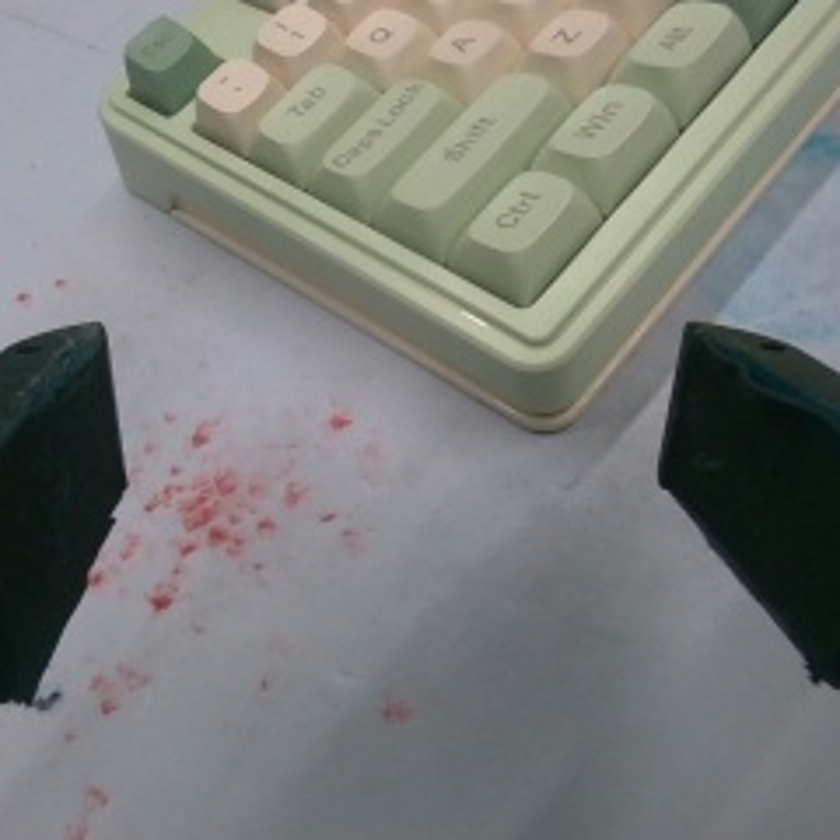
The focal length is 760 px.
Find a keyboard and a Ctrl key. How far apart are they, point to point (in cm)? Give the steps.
Keyboard: pixel (481, 166), depth ≈ 13.7 cm
Ctrl key: pixel (537, 222), depth ≈ 12.8 cm
Gap in the image plane ≈ 1.5 cm
Depth gap = 13.7 − 12.8 = 0.9 cm
Total distance = √(gap in the image plane² + depth gap²) = √(1.5² + 0.9²) = 1.7 cm
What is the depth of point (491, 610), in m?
0.128
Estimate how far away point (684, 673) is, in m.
0.114
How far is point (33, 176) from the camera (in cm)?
23.9
